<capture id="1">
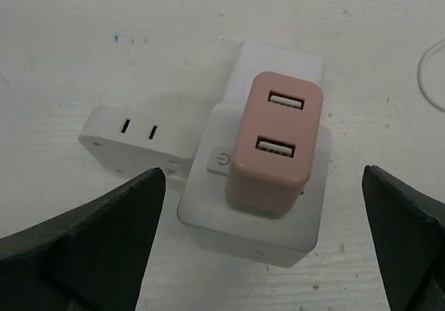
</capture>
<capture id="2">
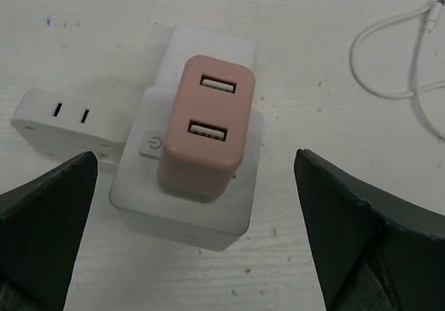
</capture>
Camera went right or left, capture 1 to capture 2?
right
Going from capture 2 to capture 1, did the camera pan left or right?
left
